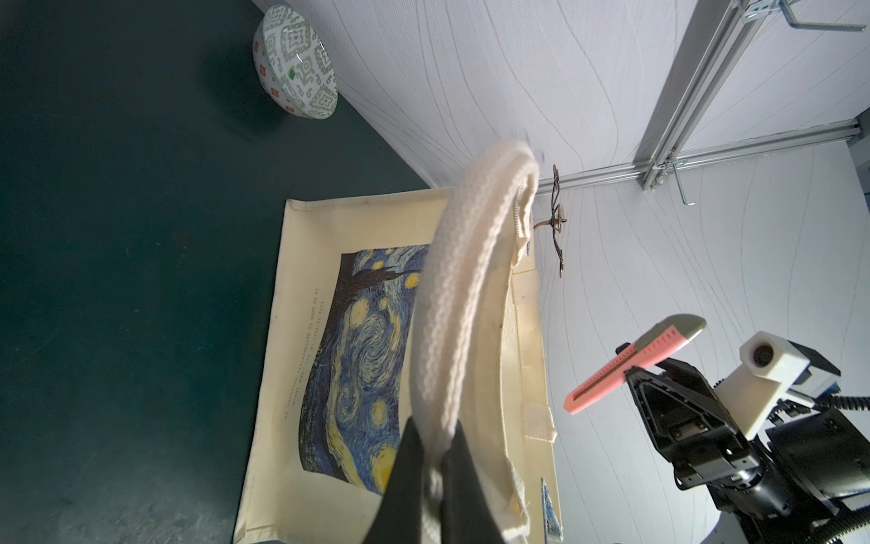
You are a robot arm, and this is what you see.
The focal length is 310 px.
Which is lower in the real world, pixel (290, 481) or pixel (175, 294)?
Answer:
pixel (175, 294)
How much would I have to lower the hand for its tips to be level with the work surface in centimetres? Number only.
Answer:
27.7
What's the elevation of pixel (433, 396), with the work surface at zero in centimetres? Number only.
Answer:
28.7
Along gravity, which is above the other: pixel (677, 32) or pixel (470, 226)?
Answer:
pixel (677, 32)
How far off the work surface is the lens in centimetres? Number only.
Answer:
32.0
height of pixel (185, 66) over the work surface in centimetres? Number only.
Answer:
0.0
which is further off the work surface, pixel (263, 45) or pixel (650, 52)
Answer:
pixel (650, 52)
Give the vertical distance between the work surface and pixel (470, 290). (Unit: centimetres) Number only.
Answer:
29.7
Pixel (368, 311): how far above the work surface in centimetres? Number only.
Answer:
15.5
